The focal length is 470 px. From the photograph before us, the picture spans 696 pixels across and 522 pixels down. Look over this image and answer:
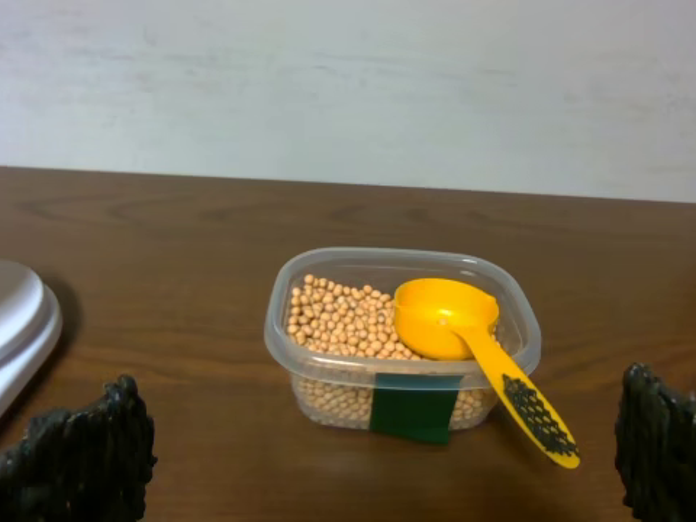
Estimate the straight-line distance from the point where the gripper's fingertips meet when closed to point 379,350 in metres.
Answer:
0.195

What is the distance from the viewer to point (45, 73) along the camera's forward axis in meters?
0.542

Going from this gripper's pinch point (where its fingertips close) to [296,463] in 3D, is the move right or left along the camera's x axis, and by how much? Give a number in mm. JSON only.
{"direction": "left", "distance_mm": 34}

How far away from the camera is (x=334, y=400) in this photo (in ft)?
0.875

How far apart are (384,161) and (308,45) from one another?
0.166 meters

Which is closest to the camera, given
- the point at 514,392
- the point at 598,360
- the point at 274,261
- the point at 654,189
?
the point at 514,392

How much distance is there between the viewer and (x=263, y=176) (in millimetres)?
614

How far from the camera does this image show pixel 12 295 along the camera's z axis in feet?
1.074

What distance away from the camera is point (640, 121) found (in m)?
0.593

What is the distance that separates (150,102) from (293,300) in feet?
1.278

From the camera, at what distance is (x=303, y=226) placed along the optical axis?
51.4 cm

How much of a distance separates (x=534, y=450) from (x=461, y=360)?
0.265 feet

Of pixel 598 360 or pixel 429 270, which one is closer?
pixel 429 270

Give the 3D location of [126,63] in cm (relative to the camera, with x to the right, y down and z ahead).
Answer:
(-24.8, -22.3, 53.9)

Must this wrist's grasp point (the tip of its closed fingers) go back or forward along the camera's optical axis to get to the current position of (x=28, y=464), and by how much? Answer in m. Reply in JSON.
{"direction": "back", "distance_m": 0.023}

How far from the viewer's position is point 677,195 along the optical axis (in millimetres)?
650

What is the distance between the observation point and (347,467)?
270 millimetres

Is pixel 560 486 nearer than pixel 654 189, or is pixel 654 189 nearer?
pixel 560 486

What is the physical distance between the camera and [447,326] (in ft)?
0.882

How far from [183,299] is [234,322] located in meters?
0.055

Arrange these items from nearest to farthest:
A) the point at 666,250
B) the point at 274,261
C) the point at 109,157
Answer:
the point at 274,261
the point at 666,250
the point at 109,157

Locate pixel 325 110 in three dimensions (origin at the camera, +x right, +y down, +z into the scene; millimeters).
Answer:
(-27, -183, 574)

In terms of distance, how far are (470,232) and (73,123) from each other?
0.485 meters

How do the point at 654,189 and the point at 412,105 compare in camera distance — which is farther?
the point at 654,189

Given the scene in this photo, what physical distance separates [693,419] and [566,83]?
59.6cm

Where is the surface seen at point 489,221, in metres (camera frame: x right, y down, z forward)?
(0.171, -0.048, 0.560)

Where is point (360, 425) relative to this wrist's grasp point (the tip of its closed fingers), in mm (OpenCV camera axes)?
(3, 64, 186)
